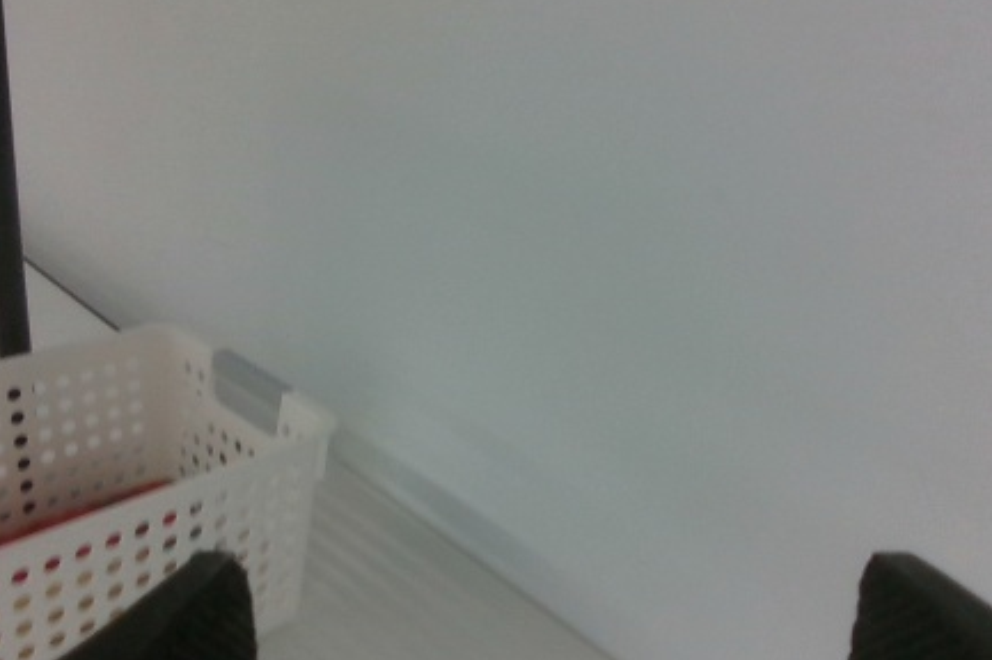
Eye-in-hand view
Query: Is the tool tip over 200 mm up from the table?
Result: Yep
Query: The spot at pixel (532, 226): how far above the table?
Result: It's 248 mm up.
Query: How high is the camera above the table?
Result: It's 452 mm up.
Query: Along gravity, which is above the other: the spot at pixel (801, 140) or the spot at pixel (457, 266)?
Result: It's the spot at pixel (801, 140).
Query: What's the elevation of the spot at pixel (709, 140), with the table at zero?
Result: Its height is 331 mm.
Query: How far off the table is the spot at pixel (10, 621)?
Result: Its height is 93 mm.
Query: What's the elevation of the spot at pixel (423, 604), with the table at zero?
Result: Its height is 0 mm.
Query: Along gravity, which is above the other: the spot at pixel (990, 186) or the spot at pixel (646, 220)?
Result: The spot at pixel (990, 186) is higher.
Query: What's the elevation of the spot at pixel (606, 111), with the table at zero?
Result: It's 328 mm up.
